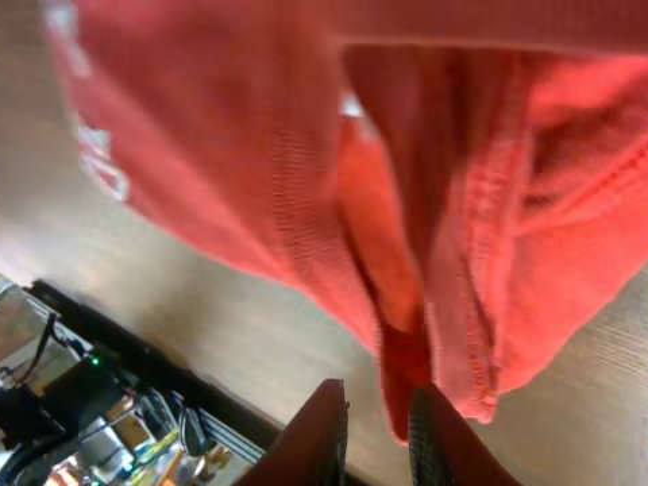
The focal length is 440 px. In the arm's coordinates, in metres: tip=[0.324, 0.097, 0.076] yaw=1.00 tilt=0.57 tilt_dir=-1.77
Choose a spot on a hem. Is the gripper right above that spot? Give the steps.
Hem: at (490, 243)
Spot straight below the gripper: (486, 240)
Offset right in the image ~ 0.001 m
Offset up in the image ~ 0.000 m
Image right, in the arm's axes = (cos(yaw), sin(yaw)) = (cos(1.00), sin(1.00)) = (0.540, 0.841)
Image up, in the arm's axes = (-sin(yaw), cos(yaw)) = (-0.841, 0.540)
Move = offset right * image right + offset up * image up = 0.001 * (0.540, 0.841) + 0.000 * (-0.841, 0.540) = (0.001, 0.001) m
New position = tip + move = (0.324, 0.097) + (0.001, 0.001) = (0.325, 0.098) m
Distance to move = sqrt(0.001**2 + 0.001**2) = 0.001 m
Lined up (within 0.02 m)? 0.001 < 0.02, so yes
